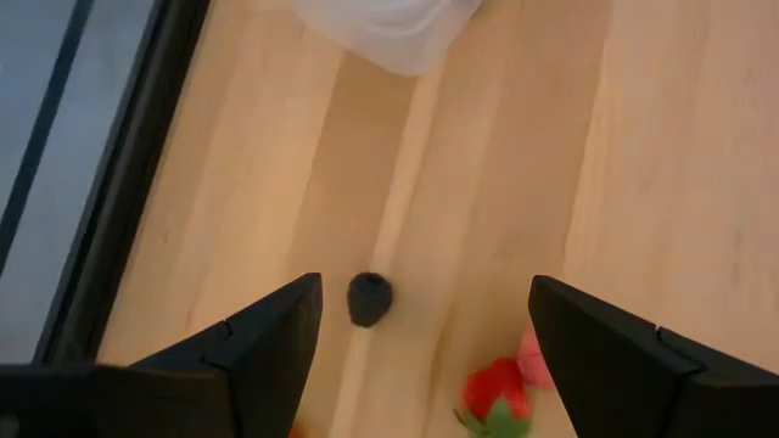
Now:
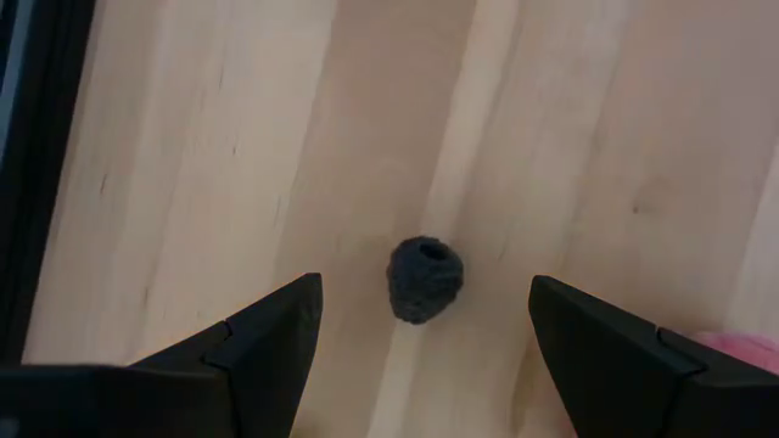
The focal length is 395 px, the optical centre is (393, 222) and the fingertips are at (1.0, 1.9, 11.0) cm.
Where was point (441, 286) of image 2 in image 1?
[381, 303]
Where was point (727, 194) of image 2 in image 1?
[547, 245]
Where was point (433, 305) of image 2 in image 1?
[376, 316]
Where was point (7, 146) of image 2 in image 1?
[112, 215]
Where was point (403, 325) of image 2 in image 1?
[358, 329]
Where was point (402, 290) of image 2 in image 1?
[356, 305]
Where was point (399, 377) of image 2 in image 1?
[356, 365]
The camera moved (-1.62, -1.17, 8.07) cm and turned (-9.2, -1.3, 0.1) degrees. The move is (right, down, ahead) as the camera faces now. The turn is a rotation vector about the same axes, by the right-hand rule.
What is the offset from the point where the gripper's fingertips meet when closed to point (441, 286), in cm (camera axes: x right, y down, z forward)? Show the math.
Match in image 1: (381, 303)
Lens distortion: small
Without the rotation = (381, 303) rotated by (9.2, 1.3, -0.1) degrees = (390, 238)
Parallax in x = 390 - 441 = -51 px
Pixels from centre = 390 - 393 = -3 px
Depth = (focal length × move right - pixels from centre × move ahead) / parallax = (395 × (-1.62) - (-3) × 8.07) / (-51) = (-639.9 - (-24.21)) / (-51) = -615.69 / (-51) = 12.1 cm
Right of the camera = (x - centre x) × depth / focal length = (441 - 393) × 12.1 / 395 = 1.5 cm
Down from the camera = (y - centre y) × depth / focal length = (286 - 222) × 12.1 / 395 = 2.0 cm
Offset = (right, down, depth) - fingertips = (1.5, 2.0, 12.1) - (1.0, 1.9, 11.0) = (0.5, 0.1, 1.1) cm
Would closing now pinch that exact spot? maybe
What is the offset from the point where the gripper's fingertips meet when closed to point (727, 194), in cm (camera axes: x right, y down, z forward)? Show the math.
Match in image 1: (547, 245)
Lens distortion: small
Without the rotation = (547, 245) rotated by (9.2, 1.3, -0.1) degrees = (558, 181)
Parallax in x = 558 - 727 = -169 px
Pixels from centre = 558 - 393 = 165 px
Depth = (focal length × move right - pixels from centre × move ahead) / parallax = (395 × (-1.62) - 165 × 8.07) / (-169) = (-639.9 - 1331.55) / (-169) = -1971.45 / (-169) = 11.7 cm
Right of the camera = (x - centre x) × depth / focal length = (727 - 393) × 11.7 / 395 = 9.9 cm
Down from the camera = (y - centre y) × depth / focal length = (194 - 222) × 11.7 / 395 = -0.8 cm
Offset = (right, down, depth) - fingertips = (9.9, -0.8, 11.7) - (1.0, 1.9, 11.0) = (8.9, -2.7, 0.7) cm
Would closing now pinch that exact spot? no
